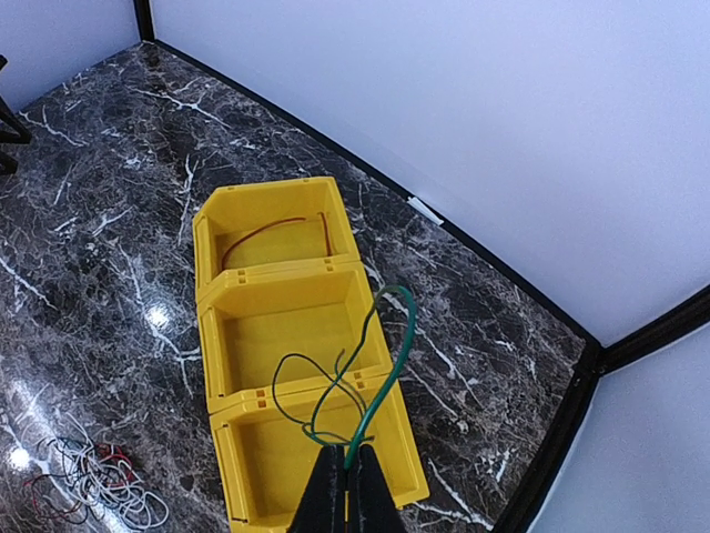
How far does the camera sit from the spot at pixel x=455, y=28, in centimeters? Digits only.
36.3
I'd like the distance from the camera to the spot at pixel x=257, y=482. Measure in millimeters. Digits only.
333
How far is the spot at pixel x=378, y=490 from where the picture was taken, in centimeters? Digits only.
7.0
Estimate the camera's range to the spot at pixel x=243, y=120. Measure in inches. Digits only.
23.4
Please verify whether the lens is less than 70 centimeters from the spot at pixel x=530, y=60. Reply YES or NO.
YES
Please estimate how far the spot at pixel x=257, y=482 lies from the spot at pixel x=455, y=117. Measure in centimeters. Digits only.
47.9
